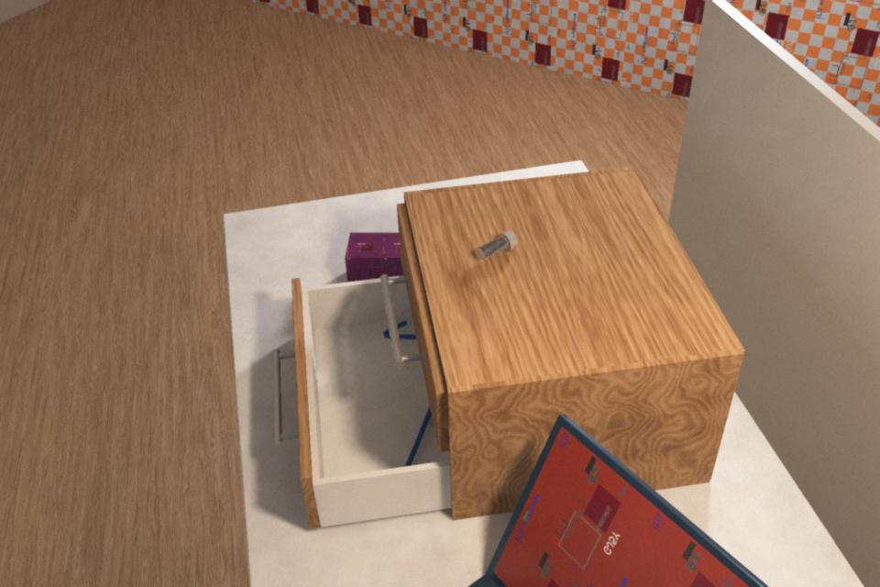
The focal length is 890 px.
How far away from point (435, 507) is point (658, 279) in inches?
14.93

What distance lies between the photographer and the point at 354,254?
53.18 inches

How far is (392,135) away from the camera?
3250mm

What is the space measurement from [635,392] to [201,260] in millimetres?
1997

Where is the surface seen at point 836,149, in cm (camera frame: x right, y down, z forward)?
(55.2, -20.1, 123.9)

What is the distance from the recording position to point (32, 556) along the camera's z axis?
1.931m

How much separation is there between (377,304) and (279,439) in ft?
0.944

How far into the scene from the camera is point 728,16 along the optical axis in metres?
1.463

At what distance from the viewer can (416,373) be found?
123.9cm

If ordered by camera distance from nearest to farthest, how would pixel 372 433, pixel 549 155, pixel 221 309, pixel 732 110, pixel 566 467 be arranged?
pixel 566 467 → pixel 372 433 → pixel 732 110 → pixel 221 309 → pixel 549 155

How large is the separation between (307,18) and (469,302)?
3351 mm

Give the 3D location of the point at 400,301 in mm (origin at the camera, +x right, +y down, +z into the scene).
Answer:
(-58, 11, 1303)

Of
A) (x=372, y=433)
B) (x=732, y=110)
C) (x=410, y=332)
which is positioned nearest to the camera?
(x=372, y=433)

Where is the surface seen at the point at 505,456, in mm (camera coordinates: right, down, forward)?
(74, 183, 1002)

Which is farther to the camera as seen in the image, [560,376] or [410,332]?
[410,332]

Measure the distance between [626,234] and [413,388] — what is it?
13.88 inches

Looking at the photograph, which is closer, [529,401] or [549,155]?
[529,401]

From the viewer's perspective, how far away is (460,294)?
3.415ft

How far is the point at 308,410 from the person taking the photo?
1.086 m

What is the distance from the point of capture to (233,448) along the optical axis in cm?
214.6

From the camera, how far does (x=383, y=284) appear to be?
1141 mm

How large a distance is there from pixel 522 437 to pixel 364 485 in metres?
0.191

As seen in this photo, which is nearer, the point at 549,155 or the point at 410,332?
the point at 410,332
